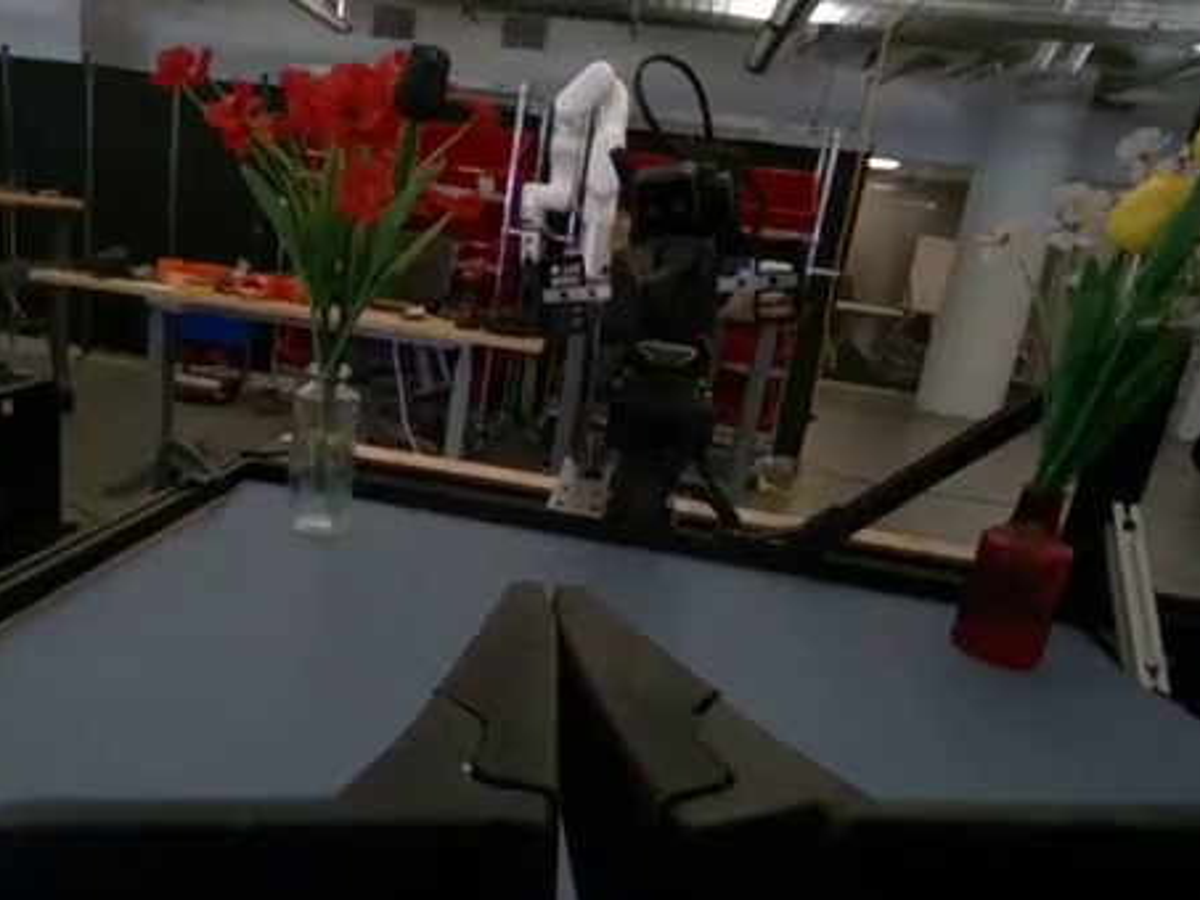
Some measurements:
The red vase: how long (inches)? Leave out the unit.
5.0

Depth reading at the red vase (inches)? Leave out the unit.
23.4

